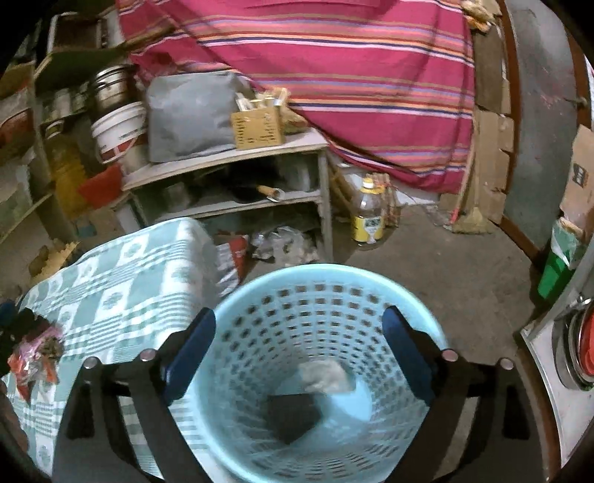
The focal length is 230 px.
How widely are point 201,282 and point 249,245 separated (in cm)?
65.3

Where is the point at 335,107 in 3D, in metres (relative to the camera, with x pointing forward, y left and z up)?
(0.870, -0.164, 0.602)

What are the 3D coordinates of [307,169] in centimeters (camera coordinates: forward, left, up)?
(74.4, -3.2, 24.9)

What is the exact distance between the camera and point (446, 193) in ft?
3.938

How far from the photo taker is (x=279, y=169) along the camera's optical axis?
86.3 centimetres

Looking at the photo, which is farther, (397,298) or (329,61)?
(329,61)

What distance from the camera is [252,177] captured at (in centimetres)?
83.5

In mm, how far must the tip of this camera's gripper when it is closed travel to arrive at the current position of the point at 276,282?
147

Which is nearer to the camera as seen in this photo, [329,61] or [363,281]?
[363,281]

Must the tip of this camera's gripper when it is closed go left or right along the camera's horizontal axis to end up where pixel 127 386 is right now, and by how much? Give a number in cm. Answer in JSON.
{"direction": "left", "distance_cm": 5.6}

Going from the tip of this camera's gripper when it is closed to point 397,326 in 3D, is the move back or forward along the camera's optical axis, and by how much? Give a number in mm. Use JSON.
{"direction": "back", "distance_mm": 35}

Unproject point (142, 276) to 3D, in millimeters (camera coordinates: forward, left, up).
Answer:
(330, 271, -56)

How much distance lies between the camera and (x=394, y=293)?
235mm

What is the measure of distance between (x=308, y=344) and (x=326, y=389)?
0.274ft

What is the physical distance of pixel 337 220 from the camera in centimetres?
120.4

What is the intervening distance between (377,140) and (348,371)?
99.6 cm

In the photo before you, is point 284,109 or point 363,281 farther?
point 284,109

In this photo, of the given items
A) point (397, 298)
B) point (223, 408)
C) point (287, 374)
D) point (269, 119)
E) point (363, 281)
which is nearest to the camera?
point (223, 408)

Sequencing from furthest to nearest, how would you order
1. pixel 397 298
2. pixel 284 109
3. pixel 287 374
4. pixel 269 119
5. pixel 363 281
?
pixel 284 109 → pixel 269 119 → pixel 287 374 → pixel 363 281 → pixel 397 298

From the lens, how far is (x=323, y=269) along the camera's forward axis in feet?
0.899

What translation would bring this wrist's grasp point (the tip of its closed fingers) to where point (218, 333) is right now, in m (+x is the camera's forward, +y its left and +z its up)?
(0.092, 0.087, -0.059)

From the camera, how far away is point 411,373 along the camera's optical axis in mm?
73

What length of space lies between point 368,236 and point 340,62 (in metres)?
0.807

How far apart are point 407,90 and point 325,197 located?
71.9 cm

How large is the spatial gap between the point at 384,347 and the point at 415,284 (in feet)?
2.291

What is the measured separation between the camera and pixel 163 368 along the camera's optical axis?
2.45 inches

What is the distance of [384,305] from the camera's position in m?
0.251
